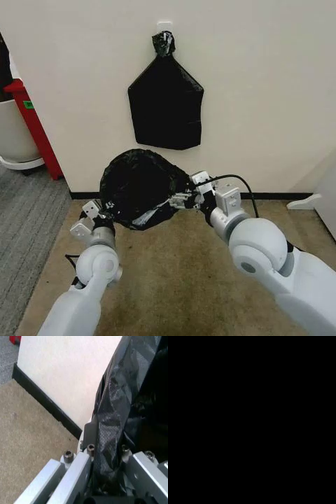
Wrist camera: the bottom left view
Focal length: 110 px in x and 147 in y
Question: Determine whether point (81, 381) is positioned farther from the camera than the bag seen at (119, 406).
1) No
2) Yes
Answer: 2

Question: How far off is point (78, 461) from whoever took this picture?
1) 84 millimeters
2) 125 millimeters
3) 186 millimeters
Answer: 1

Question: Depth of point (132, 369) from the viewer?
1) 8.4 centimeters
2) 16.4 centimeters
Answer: 1

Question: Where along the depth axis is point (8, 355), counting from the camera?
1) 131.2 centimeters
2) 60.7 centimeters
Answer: 2

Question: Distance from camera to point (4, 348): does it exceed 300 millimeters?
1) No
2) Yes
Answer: 2

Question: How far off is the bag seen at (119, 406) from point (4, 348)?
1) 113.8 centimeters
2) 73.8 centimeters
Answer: 2

